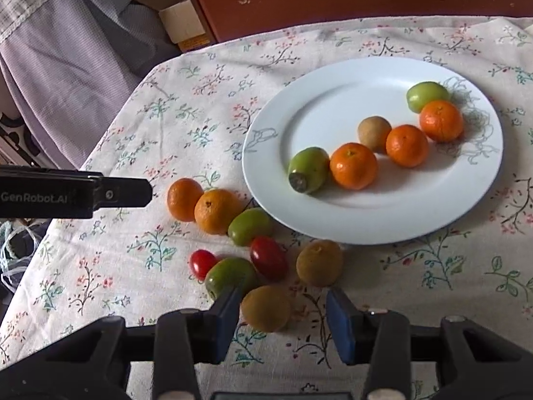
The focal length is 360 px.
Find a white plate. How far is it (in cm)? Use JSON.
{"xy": [321, 110], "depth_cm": 30.8}
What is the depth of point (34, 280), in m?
0.296
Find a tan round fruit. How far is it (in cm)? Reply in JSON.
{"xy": [374, 129], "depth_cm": 24.6}
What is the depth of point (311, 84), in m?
0.323
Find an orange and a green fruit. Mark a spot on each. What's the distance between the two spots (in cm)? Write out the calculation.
Orange: at (353, 162), depth ~ 23.1 cm
Green fruit: at (252, 223), depth ~ 23.8 cm
Difference in the image plane ~ 7.8 cm
Depth difference = 23.8 - 23.1 = 0.7 cm
Straight-line distance = sqrt(difference in the image plane**2 + depth difference**2) = sqrt(7.8**2 + 0.7**2) = 7.8 cm
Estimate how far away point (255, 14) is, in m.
0.395
